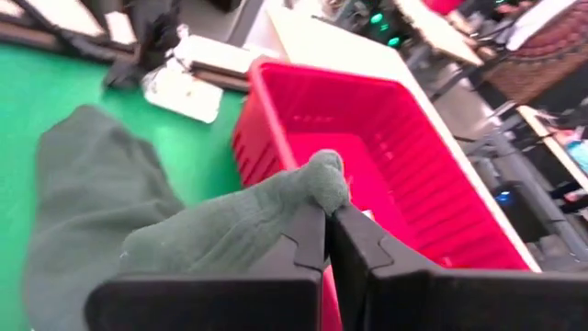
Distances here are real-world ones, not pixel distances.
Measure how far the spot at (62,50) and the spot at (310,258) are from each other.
0.74 m
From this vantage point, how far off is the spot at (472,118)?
3.84 m
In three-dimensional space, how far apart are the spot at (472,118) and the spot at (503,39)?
0.97 m
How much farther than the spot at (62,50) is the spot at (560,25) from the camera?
2.95 m
